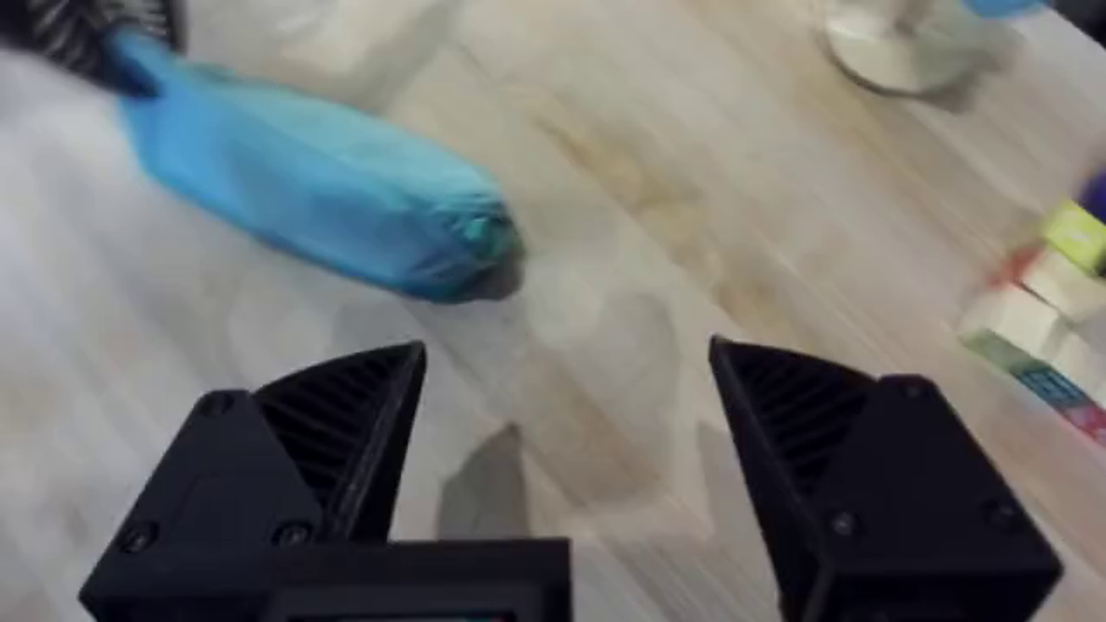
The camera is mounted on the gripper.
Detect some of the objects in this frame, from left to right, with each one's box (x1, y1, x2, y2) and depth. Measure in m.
- clear glass: [824, 0, 995, 95], 0.402 m
- colorful puzzle cube: [961, 282, 1106, 444], 0.332 m

